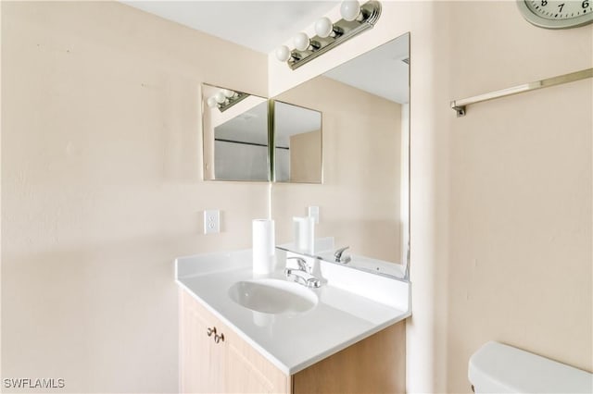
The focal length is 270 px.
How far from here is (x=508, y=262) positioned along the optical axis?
789mm

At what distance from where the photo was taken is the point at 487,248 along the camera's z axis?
0.83m

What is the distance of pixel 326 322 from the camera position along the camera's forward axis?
93cm

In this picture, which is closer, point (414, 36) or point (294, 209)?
point (414, 36)

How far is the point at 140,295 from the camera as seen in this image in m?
1.32

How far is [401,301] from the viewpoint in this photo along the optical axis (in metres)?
1.04

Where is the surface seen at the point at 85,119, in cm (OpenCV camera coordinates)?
(-92, -34, 119)

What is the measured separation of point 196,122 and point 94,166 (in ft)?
1.71

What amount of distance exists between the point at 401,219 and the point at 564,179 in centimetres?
48

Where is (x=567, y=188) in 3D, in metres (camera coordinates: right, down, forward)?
(0.69, -0.02, 0.69)

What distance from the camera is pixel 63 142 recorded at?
1140mm

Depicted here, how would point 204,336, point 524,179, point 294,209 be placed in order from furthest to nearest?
1. point 294,209
2. point 204,336
3. point 524,179

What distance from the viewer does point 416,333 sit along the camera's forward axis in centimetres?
100

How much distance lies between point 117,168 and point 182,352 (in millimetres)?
971

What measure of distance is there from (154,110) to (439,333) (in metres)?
1.56

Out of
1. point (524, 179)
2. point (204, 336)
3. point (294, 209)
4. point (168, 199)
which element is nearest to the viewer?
point (524, 179)

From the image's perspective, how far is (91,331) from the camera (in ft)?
3.92

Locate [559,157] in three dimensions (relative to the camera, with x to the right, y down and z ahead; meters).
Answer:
(0.68, -0.10, 0.70)

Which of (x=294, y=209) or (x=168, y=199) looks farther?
(x=294, y=209)

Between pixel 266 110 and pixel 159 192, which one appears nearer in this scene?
pixel 159 192

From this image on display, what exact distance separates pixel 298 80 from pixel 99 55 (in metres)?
0.96

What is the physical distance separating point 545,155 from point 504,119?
147 mm

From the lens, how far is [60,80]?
3.73 feet
